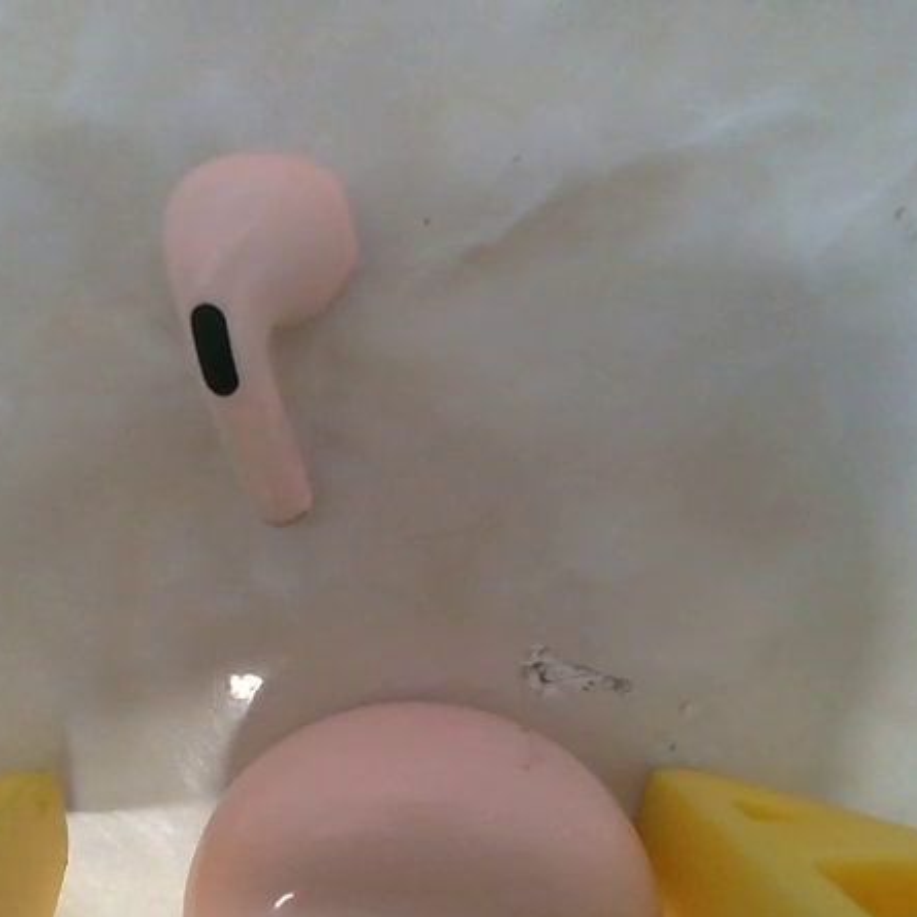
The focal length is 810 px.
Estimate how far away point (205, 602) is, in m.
0.088
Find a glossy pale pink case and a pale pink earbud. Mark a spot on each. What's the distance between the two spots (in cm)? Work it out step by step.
Glossy pale pink case: at (421, 854), depth ≈ 7.5 cm
Pale pink earbud: at (250, 289), depth ≈ 6.5 cm
Difference in the image plane ≈ 5.2 cm
Depth difference = 7.5 - 6.5 = 1.0 cm
Distance = √(difference in the image plane² + depth difference²) = √(5.2² + 1.0²) = 5.3 cm
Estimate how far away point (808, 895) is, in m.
0.064
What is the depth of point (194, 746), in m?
0.094
